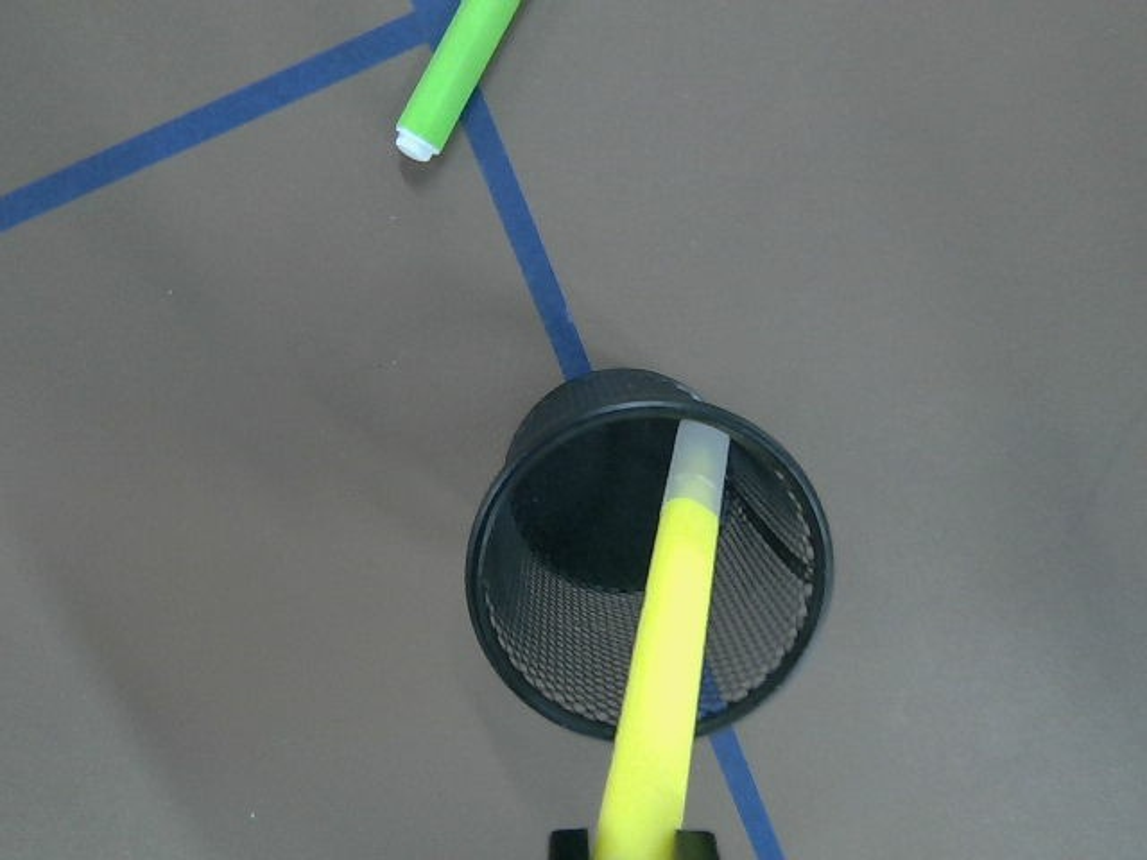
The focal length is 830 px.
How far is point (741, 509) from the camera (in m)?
0.275
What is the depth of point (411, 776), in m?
0.318
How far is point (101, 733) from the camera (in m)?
0.310
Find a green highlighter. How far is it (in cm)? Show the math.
Position in the image: (475, 31)
Edge pixels: (431, 61), (475, 85)
Apparent size = sqrt((475 - 431)**2 + (85 - 61)**2) = 50 px
Real size ~ 1.5 cm
Distance from the camera = focal length * real size / apparent size = 830 * 1.5 / 50 = 24.9 cm
